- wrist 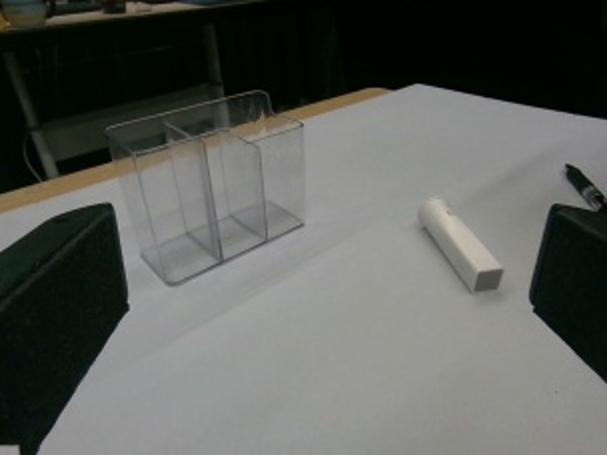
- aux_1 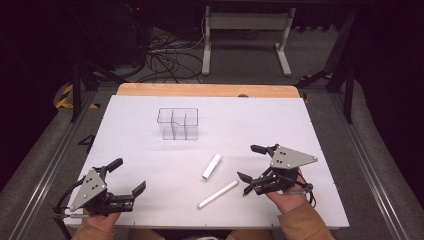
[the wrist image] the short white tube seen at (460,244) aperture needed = 2.5 centimetres.
